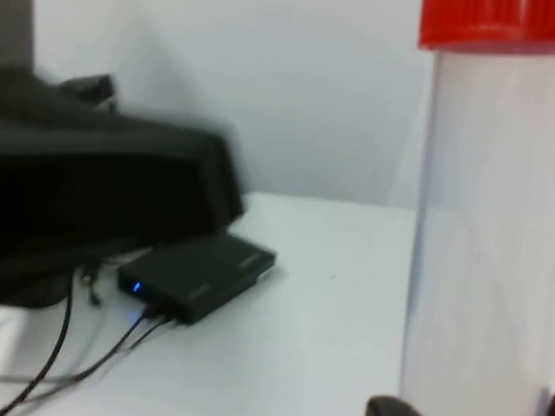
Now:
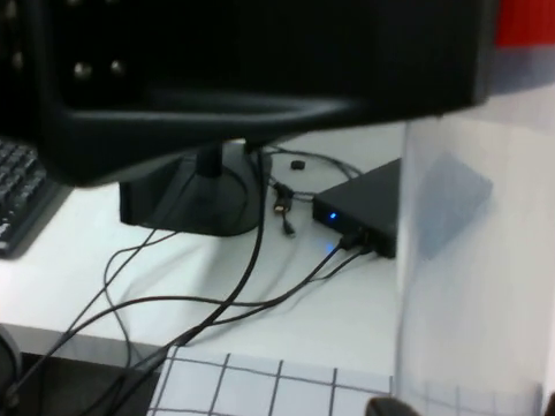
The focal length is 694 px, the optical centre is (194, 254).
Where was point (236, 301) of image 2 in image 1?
[46, 377]
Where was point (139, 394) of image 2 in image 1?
out of view
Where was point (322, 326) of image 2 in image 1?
[129, 397]
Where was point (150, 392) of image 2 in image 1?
out of view
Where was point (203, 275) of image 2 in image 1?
[12, 353]
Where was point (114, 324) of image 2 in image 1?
out of view
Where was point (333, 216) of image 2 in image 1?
[137, 286]
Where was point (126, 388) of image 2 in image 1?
out of view
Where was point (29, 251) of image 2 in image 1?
out of view
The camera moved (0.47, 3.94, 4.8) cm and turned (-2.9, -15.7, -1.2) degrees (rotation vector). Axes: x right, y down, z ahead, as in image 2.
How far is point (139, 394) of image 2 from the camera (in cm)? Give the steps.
Same point in image 1: out of view, so can't triangulate
Depth ≈ 62.3 cm
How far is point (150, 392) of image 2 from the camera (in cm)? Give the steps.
Same point in image 1: out of view, so can't triangulate
Depth ≈ 62.3 cm
